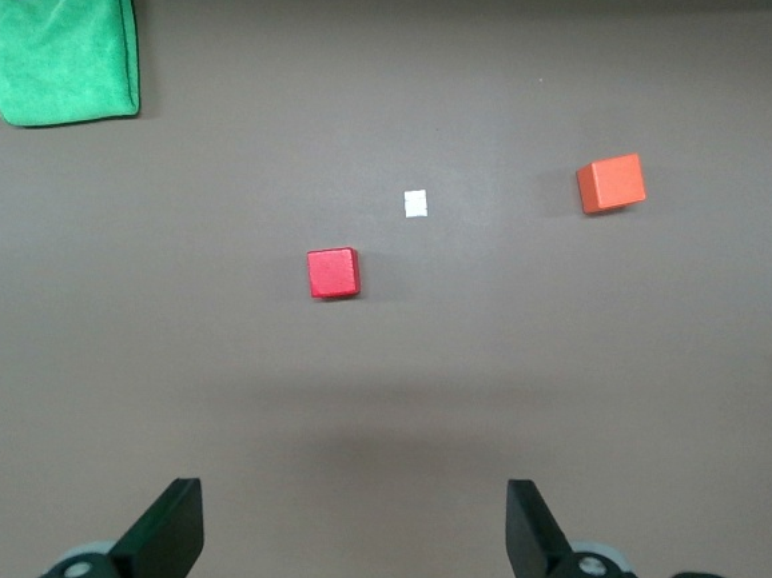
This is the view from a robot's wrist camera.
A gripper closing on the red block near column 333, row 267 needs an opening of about two inches.
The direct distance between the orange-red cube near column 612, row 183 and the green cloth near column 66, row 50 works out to twenty-four inches.
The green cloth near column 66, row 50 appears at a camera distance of twenty-three inches.
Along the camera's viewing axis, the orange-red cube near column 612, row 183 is twenty-one inches out.
